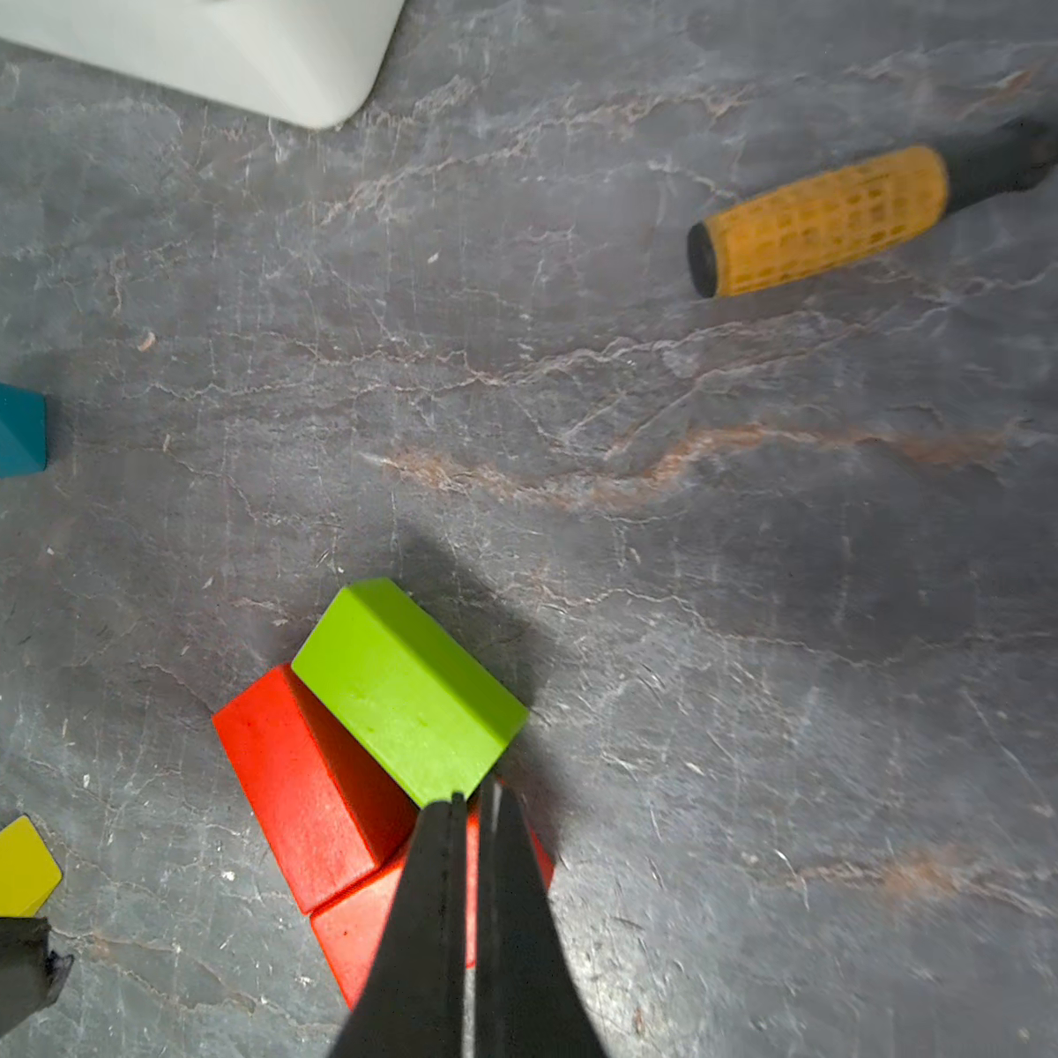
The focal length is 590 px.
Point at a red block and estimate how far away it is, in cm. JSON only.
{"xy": [334, 813], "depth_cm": 16.5}
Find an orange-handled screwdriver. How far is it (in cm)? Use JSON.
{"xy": [804, 229], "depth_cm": 14.5}
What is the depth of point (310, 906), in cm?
16.6
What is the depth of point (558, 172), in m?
0.188
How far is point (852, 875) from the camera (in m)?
0.153
